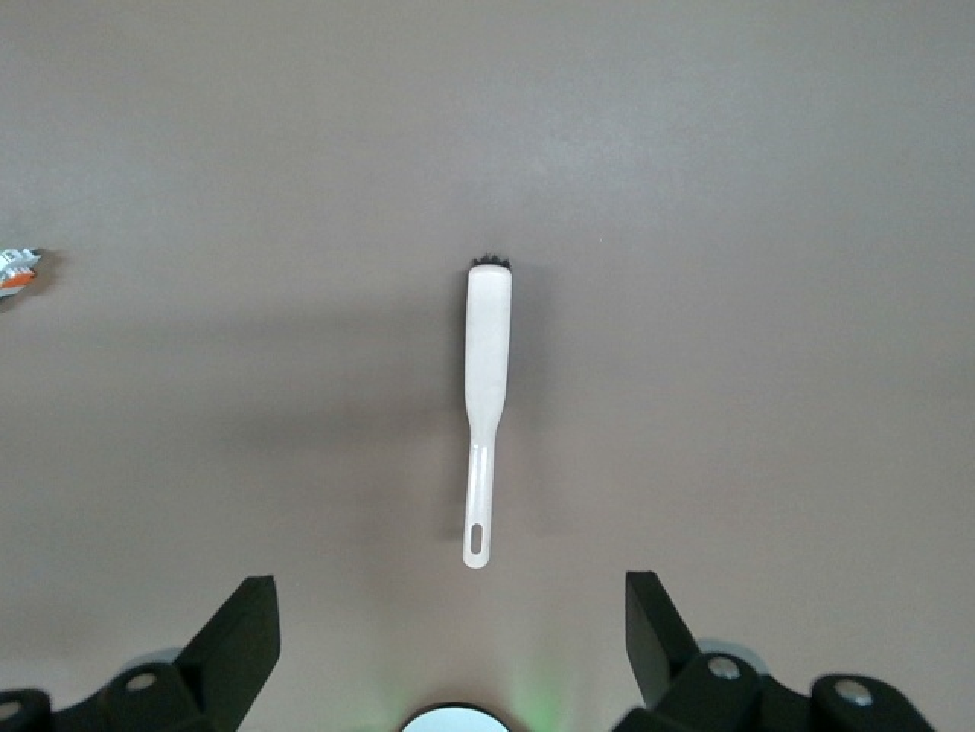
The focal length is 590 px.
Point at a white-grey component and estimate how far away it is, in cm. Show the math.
Location: (17, 270)
Opposite edges: (20, 249), (20, 290)
Size in the image = 290 - 249 = 41 px
Physical size ≈ 3.9 cm
Distance from the camera = focal length · physical size / size in the image = 590 · 3.9 / 41 = 56.1 cm
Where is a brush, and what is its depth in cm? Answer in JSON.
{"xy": [483, 389], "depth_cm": 54.3}
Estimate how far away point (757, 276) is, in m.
0.555
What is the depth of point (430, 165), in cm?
53.6
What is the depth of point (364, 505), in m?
0.625
